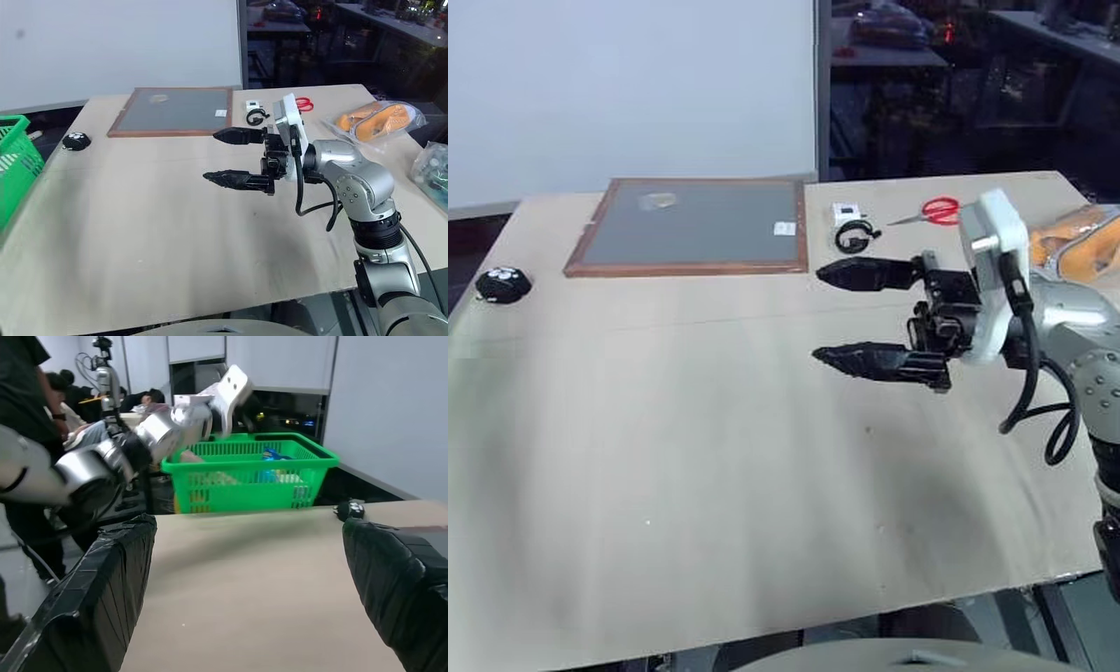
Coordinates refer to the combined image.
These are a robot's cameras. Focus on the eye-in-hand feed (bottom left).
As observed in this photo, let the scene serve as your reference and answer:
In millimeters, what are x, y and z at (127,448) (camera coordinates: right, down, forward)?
(-128, -76, 378)

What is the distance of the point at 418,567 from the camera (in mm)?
62

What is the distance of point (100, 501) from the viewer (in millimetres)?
369

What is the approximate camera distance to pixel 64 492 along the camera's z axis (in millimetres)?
343

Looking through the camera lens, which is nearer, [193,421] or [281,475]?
[193,421]

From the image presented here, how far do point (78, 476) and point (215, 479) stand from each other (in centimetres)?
31.2

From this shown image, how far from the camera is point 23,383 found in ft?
3.13

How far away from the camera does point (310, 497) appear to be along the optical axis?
66.6 centimetres

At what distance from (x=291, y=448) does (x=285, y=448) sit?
0.02 m

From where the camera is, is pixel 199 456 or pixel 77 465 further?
pixel 199 456

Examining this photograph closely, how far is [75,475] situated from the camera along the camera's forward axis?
344 millimetres

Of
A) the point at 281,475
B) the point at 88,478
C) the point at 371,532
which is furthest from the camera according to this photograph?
the point at 281,475

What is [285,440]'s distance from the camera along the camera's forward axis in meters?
0.81

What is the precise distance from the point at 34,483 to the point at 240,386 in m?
0.30

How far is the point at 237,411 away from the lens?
0.43 m

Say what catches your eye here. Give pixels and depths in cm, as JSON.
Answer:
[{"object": "basket", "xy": [241, 485], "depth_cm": 62.5}]

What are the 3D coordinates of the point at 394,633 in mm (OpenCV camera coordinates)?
(45, 33, 70)
